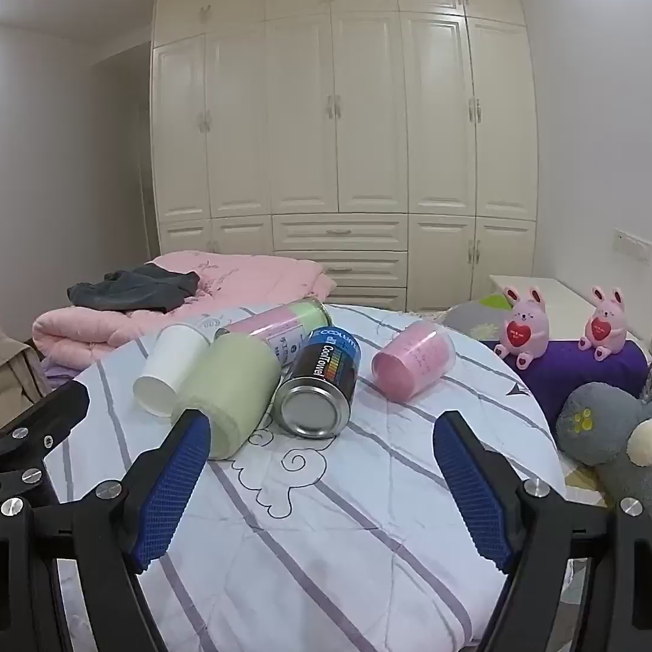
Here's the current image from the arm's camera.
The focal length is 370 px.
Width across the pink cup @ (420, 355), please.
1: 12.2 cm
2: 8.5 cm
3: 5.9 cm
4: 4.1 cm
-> 3
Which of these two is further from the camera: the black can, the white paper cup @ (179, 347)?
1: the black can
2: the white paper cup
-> 2
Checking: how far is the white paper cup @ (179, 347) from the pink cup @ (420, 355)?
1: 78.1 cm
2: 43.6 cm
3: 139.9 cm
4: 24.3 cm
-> 4
